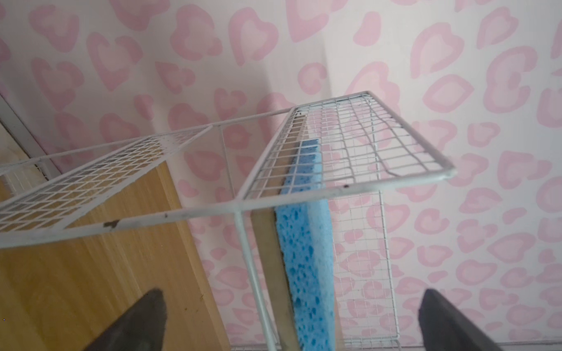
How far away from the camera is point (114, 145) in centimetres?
43.4

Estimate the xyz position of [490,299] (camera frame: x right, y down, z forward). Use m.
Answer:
(0.425, 0.232, 0.573)

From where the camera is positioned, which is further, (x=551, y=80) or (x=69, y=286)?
(x=551, y=80)

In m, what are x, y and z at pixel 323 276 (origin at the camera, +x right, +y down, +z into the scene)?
(0.020, 0.043, 0.134)

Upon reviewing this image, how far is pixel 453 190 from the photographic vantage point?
0.438 m

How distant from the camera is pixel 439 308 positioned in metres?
0.084

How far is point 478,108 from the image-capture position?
357mm

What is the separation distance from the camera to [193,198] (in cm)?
49.0

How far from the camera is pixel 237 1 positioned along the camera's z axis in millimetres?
306

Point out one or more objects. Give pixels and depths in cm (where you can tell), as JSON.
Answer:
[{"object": "blue sponge", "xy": [304, 263], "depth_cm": 11.6}, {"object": "shelf", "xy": [345, 180]}]

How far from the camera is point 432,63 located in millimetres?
329

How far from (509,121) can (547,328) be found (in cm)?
50.6

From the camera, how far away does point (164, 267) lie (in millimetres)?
301

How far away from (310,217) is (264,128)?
30.0 centimetres

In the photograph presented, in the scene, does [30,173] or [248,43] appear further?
[30,173]

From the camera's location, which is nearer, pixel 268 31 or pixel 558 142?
pixel 268 31

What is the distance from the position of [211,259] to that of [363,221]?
310 mm

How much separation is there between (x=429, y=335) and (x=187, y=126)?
385 millimetres
